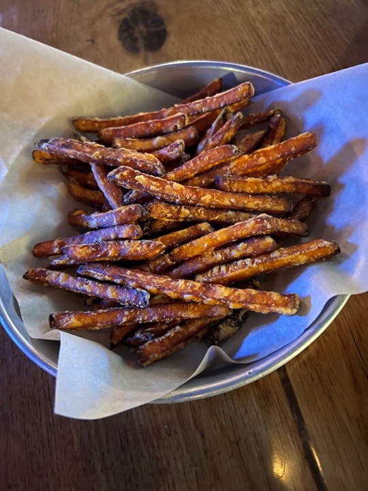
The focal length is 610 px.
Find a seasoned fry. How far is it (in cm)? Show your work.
Location: (194, 290)
Edge pixels: (78, 270), (296, 309)
Size in the image = √((296 - 78)² + (309 - 270)²) = 221 px
Actual size ≈ 10.8 cm
Distance from the camera = focal length × actual size / size in the image = 610 × 10.8 / 221 = 29.8 cm
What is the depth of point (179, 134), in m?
0.33
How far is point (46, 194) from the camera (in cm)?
34.5
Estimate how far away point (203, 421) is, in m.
0.31
